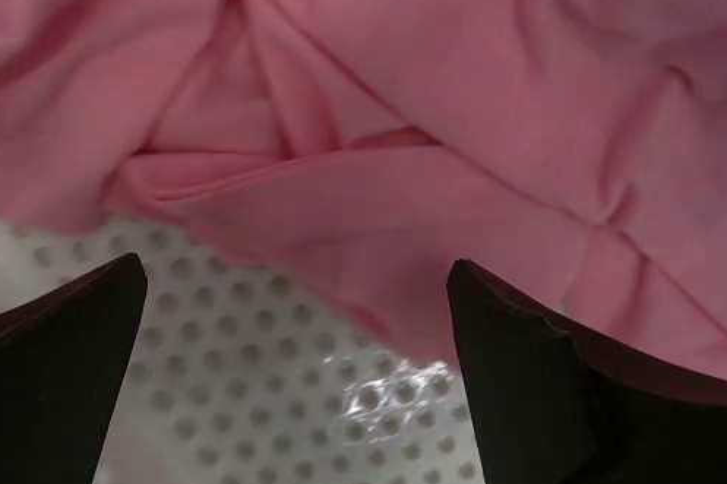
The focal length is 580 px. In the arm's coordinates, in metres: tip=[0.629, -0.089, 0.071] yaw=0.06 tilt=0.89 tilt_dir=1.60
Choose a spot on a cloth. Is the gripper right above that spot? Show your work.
Cloth: pixel (372, 69)
Where the gripper would land: (295, 264)
Offset right in the picture ≈ 0.023 m
Offset up in the picture ≈ 0.061 m
Picture right, in the arm's axes = (cos(yaw), sin(yaw)) = (cos(0.06), sin(0.06)) = (0.998, 0.060)
Picture up, in the arm's axes = (-sin(yaw), cos(yaw)) = (-0.060, 0.998)
Move = offset right · picture right + offset up · picture up = 0.023 · (0.998, 0.060) + 0.061 · (-0.060, 0.998) = (0.019, 0.062) m
Goal = tip + move = (0.629, -0.089) + (0.019, 0.062) = (0.648, -0.027) m
Length of the move = √(0.019² + 0.062²) = 0.065 m
Lined up (within 0.02 m)? 0.065 ≥ 0.02, so no
